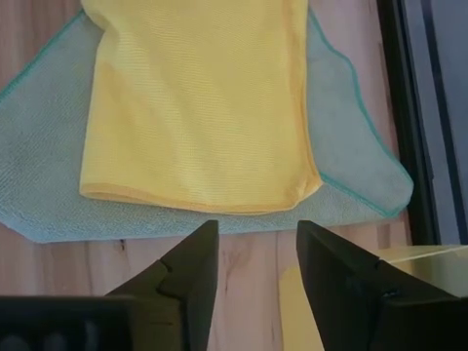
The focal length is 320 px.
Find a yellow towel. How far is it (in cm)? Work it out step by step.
Pixel: (198, 144)
Endpoints: (91, 106), (305, 106)
Size in the image = 305 - 91 = 214 px
True size ≈ 17.0 cm
Depth = focal length × true size / size in the image = 320 × 17.0 / 214 = 25.4 cm
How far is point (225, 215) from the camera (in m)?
0.256
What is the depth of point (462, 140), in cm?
175.3
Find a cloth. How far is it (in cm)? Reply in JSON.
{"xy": [7, 154], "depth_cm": 20.5}
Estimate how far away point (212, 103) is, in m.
0.236
